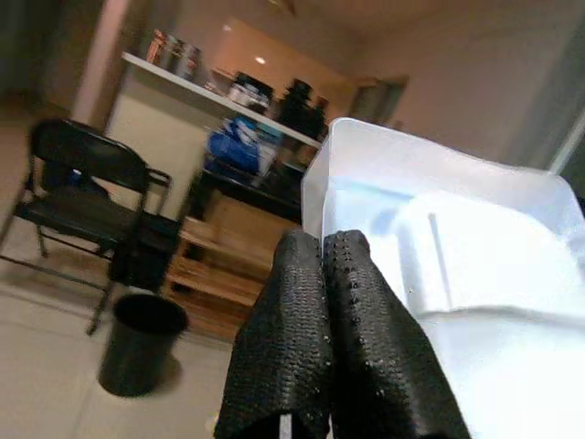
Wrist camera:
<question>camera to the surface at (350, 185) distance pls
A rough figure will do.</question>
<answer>5 inches</answer>
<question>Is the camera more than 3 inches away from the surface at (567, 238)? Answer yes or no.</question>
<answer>yes</answer>
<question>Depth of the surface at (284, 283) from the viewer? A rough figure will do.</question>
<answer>3 inches</answer>
